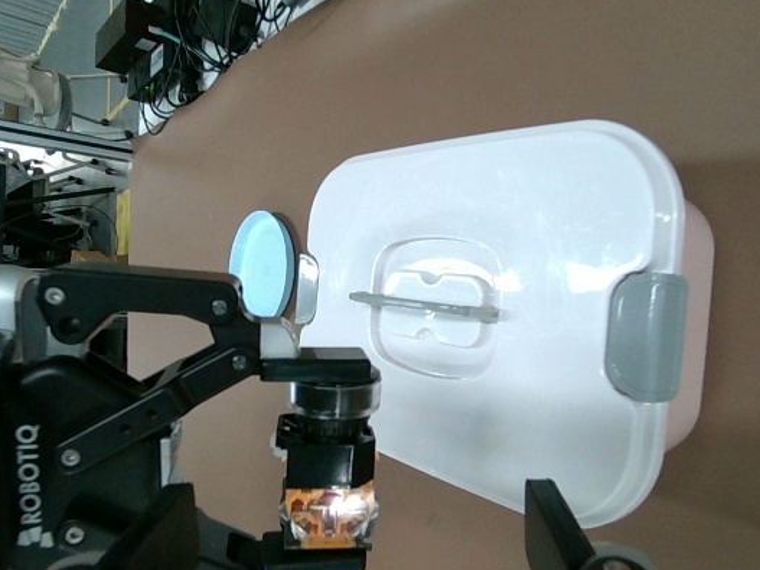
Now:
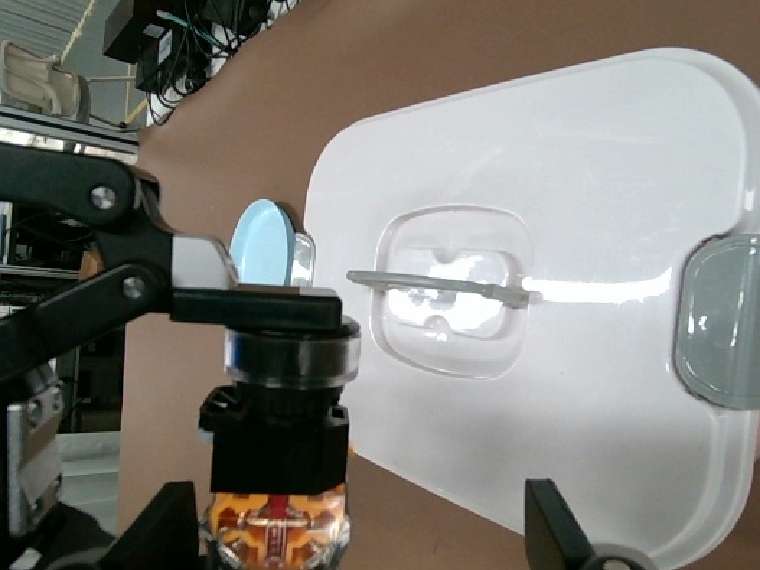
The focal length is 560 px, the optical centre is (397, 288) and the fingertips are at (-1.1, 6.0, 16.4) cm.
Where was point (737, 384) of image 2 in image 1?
[649, 384]
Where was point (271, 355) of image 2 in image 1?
[323, 398]
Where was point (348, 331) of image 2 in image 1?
[373, 378]
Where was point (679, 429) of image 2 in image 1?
[610, 417]
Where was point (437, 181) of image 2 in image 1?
[422, 215]
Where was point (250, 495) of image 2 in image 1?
[311, 490]
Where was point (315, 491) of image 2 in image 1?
[354, 485]
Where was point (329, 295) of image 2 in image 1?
[362, 357]
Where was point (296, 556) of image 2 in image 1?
[343, 529]
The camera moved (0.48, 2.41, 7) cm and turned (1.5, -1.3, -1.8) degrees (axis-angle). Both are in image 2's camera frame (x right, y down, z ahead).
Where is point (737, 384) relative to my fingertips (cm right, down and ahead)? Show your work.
In image 1: (649, 384)
Lens distortion: small
Corrected for the turn = (649, 384) rotated by (-1.5, 1.3, 1.8) degrees = (662, 408)
Disparity in x = 662 - 737 = -75 px
Pixels from centre = 662 - 397 = 265 px
Depth = (focal length * move right - pixels from centre * move ahead) / disparity = (560 * 0.48 - 265 * 7) / (-75) = (268.8 - 1855) / (-75) = -1586.2 / (-75) = 21.1 cm
Right of the camera = (x - centre x) * depth / focal length = (737 - 397) * 21.1 / 560 = 12.8 cm
Down from the camera = (y - centre y) * depth / focal length = (384 - 288) * 21.1 / 560 = 3.6 cm
Offset = (right, down, depth) - fingertips = (12.8, 3.6, 21.1) - (-1.1, 6.0, 16.4) = (13.9, -2.4, 4.7) cm
If I closed now, would that point be between the fingertips? no
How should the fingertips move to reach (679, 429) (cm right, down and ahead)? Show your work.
In image 1: (610, 417)
Lens distortion: small
Corrected for the turn = (610, 417) rotated by (-1.5, 1.3, 1.8) degrees = (622, 441)
Disparity in x = 622 - 679 = -57 px
Pixels from centre = 622 - 397 = 225 px
Depth = (focal length * move right - pixels from centre * move ahead) / disparity = (560 * 0.48 - 225 * 7) / (-57) = (268.8 - 1575) / (-57) = -1306.2 / (-57) = 22.9 cm
Right of the camera ≈ 11.6 cm
Down from the camera ≈ 5.9 cm
Offset = (right, down, depth) - fingertips = (11.6, 5.9, 22.9) - (-1.1, 6.0, 16.4) = (12.7, -0.1, 6.5) cm
If I closed now, would that point be between the fingertips? no
